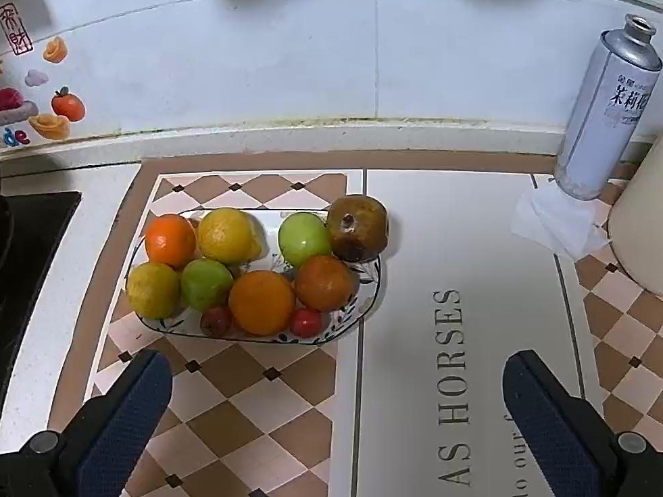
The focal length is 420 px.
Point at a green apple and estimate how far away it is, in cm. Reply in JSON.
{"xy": [205, 278], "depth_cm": 39.1}
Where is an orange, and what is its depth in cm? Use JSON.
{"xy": [261, 296], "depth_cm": 37.4}
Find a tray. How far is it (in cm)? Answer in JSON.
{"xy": [182, 324], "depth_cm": 41.0}
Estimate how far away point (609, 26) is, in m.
0.37
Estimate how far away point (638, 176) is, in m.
0.39
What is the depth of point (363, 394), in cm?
37.2
